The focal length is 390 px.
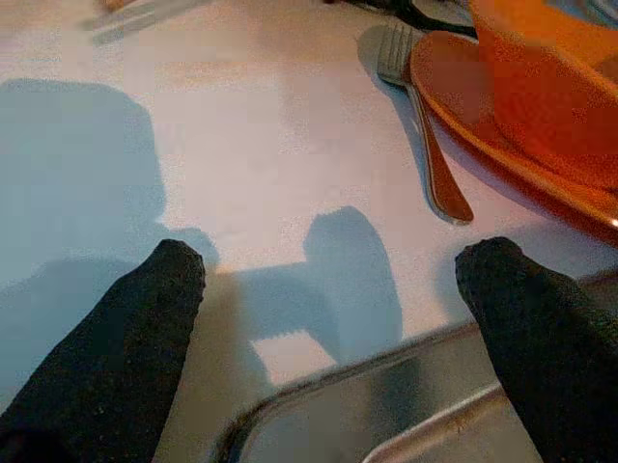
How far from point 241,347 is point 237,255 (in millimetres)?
33

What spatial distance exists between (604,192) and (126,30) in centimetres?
27.9

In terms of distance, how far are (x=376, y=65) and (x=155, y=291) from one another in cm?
24.7

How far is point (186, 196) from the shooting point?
0.143m

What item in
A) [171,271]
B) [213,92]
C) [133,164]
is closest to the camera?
[171,271]

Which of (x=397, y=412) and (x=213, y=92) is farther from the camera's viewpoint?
(x=213, y=92)

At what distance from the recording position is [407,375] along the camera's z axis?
11.2 cm

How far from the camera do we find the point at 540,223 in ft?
0.624

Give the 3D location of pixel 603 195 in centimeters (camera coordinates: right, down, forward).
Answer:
(15.7, -2.1, 20.5)

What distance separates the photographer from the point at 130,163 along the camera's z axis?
0.482ft

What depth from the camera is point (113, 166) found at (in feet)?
0.473

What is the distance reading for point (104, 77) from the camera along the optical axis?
179mm

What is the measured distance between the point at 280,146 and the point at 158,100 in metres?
0.060

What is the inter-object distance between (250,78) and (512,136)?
15.0 centimetres

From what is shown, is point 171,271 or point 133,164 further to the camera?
point 133,164

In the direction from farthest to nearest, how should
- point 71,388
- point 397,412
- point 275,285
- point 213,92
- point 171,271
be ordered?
point 213,92 > point 275,285 > point 397,412 > point 171,271 > point 71,388

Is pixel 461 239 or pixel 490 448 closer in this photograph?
pixel 490 448

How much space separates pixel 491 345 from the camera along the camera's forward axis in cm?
8.6

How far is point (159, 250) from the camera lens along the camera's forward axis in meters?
0.090

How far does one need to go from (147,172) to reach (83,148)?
2.7 centimetres

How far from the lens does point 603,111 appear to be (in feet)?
0.516

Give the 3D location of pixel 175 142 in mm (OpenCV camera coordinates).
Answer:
(-56, -39, 161)

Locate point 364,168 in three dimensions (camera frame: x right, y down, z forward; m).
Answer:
(0.026, -0.031, 0.183)
